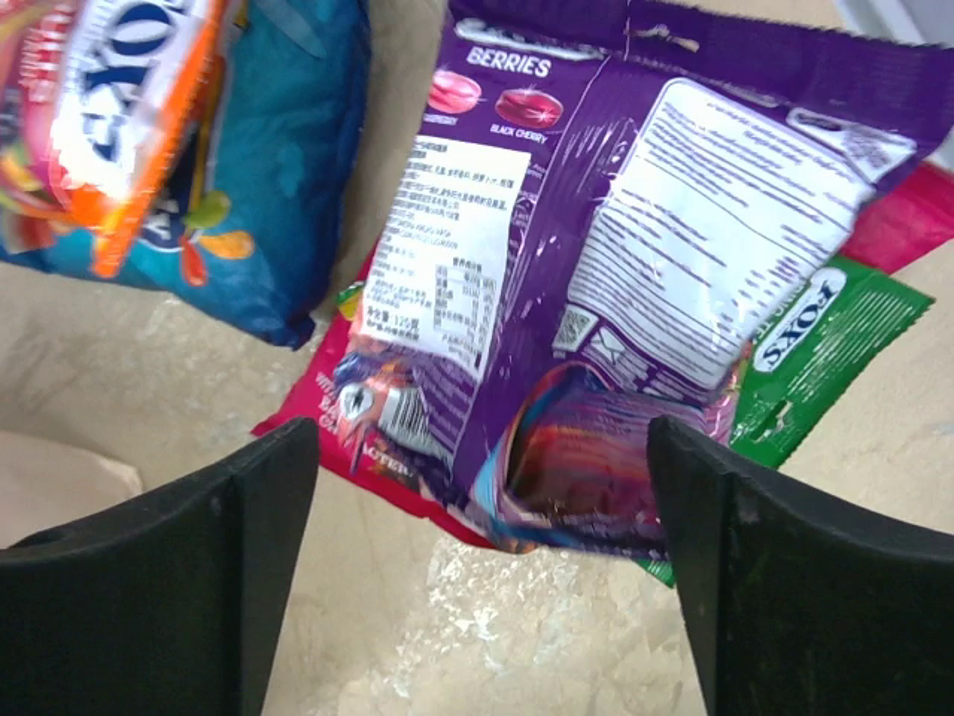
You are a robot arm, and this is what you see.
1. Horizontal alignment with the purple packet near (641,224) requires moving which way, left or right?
right
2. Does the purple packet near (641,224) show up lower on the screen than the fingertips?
No
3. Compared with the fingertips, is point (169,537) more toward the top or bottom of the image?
Bottom
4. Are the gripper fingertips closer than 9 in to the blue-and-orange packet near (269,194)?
Yes
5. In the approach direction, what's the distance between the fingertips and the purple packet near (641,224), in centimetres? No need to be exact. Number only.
3
